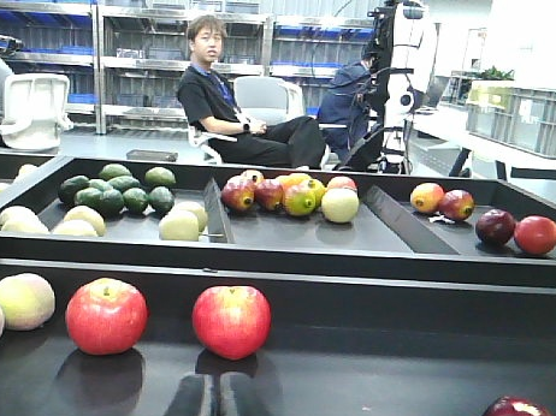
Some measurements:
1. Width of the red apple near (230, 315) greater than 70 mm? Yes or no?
Yes
